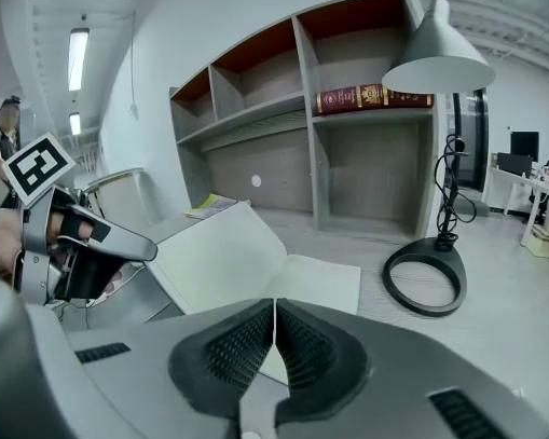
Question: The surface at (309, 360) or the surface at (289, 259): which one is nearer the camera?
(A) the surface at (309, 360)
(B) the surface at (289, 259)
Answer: A

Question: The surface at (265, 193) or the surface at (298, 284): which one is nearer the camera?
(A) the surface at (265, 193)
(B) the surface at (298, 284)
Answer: B

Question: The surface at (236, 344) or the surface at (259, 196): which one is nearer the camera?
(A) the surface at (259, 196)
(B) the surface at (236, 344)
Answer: B

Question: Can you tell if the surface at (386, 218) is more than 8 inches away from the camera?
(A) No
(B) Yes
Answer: B

